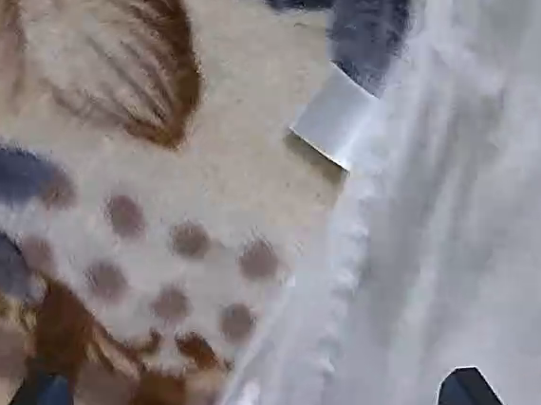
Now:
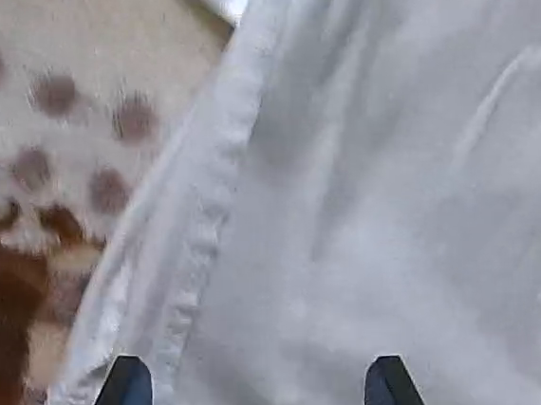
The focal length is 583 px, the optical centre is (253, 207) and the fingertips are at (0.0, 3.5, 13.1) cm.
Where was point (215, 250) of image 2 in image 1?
[329, 373]
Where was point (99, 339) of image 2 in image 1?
out of view
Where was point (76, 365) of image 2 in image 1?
out of view
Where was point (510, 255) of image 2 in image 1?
out of view
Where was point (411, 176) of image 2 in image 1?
[513, 293]
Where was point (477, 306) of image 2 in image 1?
out of view
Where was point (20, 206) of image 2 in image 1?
[161, 335]
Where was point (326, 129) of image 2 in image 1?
[428, 260]
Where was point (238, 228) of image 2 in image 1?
[350, 354]
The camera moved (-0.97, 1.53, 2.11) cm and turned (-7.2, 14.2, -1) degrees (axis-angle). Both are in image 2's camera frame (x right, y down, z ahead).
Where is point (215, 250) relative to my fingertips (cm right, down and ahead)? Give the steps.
Same point in image 1: (329, 373)
Lens distortion: too large to triangulate
Estimated depth ≈ 14.2 cm
Right of the camera = (x - centre x) · depth / focal length = (215 - 253) · 14.2 / 583 = -0.9 cm
Down from the camera = (y - centre y) · depth / focal length = (250 - 207) · 14.2 / 583 = 1.0 cm
Offset = (right, down, depth) - fingertips = (-0.9, 1.0, 14.2) - (0.0, 3.5, 13.1) = (-0.9, -2.5, 1.1) cm
Would closing now pinch that exact spot? no
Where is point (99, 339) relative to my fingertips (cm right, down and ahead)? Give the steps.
Same point in image 1: out of view, so can't triangulate
Estimated depth ≈ 13.1 cm
Right of the camera ≈ -3.6 cm
Down from the camera ≈ 3.1 cm
Offset = (right, down, depth) - fingertips = (-3.6, 3.1, 13.1) - (0.0, 3.5, 13.1) = (-3.6, -0.4, 0.0) cm
Would closing now pinch that exact spot? maybe
